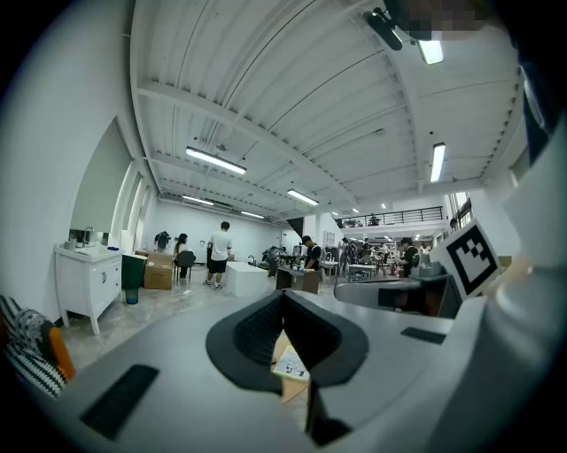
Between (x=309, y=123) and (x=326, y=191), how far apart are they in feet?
7.523

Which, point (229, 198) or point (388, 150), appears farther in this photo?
point (229, 198)

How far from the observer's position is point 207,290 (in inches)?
100.20

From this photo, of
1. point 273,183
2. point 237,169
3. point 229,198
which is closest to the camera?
point 237,169

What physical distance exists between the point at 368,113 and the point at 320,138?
80.9 centimetres

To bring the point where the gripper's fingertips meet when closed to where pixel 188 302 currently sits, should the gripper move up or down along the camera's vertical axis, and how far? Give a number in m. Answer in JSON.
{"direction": "down", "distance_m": 1.248}

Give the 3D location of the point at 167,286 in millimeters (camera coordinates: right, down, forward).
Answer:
(-2287, 1199, 2045)

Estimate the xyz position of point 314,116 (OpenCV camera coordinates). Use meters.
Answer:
(0.429, -1.497, 1.480)

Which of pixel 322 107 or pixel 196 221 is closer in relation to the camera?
pixel 322 107

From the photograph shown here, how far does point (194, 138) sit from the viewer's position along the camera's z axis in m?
1.890

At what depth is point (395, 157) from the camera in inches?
74.05

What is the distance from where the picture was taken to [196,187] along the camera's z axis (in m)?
3.992

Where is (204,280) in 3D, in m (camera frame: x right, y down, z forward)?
(-2.107, 1.475, 3.152)

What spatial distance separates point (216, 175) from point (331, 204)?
11.955 ft

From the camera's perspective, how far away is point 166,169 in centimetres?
282.7

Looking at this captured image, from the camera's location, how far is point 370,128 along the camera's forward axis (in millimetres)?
1469

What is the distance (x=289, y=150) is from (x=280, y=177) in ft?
3.836

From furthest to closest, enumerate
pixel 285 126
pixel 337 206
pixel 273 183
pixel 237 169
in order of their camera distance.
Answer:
1. pixel 337 206
2. pixel 273 183
3. pixel 237 169
4. pixel 285 126

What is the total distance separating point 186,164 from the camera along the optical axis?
2.579 meters

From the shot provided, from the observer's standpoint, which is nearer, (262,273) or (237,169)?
(237,169)

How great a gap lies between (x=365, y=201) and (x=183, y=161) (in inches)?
200.55

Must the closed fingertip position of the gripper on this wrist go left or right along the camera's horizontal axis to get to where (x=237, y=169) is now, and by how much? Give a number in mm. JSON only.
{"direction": "left", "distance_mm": 855}

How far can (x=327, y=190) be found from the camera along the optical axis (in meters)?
3.614

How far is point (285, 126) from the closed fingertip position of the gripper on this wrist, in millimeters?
2227

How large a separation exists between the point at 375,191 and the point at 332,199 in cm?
130.6

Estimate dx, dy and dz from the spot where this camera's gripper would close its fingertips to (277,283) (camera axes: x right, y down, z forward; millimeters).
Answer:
(-106, 1156, 2571)

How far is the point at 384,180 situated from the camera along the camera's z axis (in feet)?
8.965
